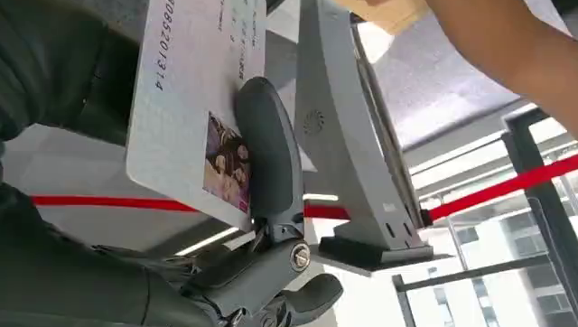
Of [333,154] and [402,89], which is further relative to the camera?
[402,89]

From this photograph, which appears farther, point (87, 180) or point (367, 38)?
point (87, 180)

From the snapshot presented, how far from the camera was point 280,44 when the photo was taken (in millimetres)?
1774

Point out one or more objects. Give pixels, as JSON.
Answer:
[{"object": "white card", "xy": [193, 80]}]

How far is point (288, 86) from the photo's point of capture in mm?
2146

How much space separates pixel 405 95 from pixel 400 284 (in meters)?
2.289

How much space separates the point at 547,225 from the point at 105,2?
3254 millimetres

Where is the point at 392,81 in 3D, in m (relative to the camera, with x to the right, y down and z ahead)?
(0.610, -0.483, 2.366)

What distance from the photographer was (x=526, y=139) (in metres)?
3.395

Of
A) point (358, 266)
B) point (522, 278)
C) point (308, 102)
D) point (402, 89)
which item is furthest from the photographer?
point (522, 278)

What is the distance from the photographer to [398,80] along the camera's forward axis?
2.382m

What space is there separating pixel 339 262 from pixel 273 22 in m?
1.023

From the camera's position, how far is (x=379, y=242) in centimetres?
114.3

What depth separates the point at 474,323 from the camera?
11.600 ft

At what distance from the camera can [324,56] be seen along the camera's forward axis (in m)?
1.364

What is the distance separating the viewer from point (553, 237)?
9.698 ft

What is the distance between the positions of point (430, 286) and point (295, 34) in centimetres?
314.4

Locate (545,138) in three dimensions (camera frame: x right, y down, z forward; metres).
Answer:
(2.290, -0.220, 3.572)
